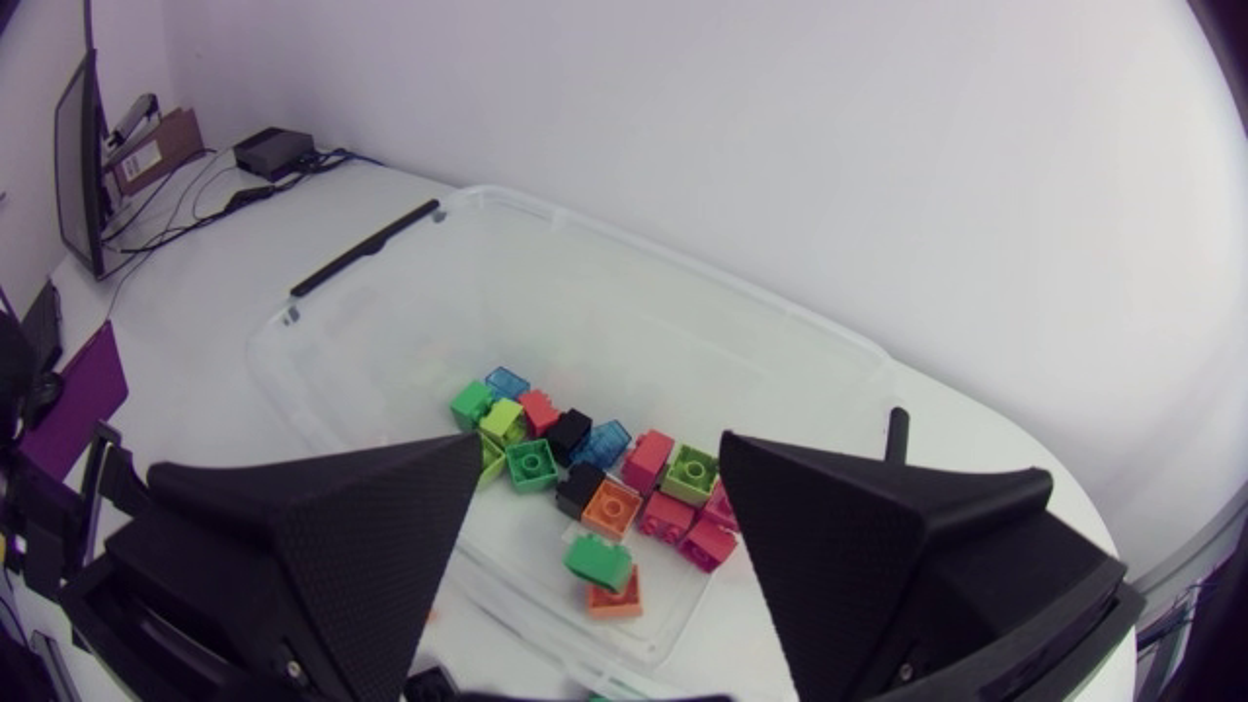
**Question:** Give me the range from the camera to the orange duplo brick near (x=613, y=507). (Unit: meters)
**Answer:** 0.29 meters

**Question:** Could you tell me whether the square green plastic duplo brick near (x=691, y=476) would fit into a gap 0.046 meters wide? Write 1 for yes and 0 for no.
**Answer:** 1

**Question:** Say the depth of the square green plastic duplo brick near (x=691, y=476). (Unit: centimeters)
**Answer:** 27 centimeters

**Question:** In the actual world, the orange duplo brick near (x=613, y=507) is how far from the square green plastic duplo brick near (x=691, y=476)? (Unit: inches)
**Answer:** 2 inches

